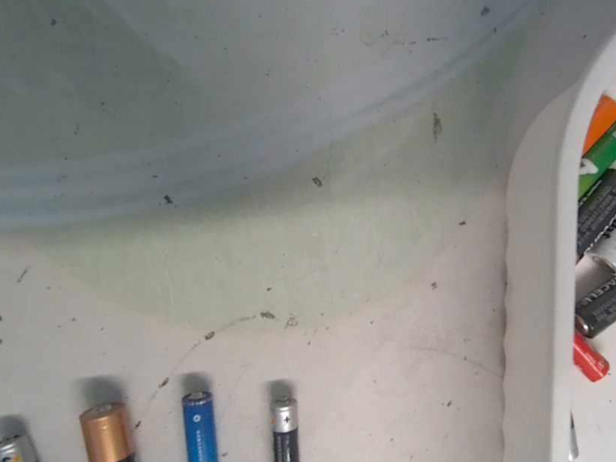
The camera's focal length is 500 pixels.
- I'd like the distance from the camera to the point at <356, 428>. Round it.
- About 0.19 m.
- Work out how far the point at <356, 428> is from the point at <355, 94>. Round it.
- About 0.12 m.
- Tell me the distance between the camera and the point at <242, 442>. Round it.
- About 0.19 m.
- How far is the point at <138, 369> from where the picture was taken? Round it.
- About 0.19 m.
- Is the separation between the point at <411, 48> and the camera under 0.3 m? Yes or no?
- Yes.
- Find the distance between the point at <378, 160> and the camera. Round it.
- About 0.18 m.
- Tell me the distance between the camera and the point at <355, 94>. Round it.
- About 0.18 m.
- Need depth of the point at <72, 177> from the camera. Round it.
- About 0.19 m.
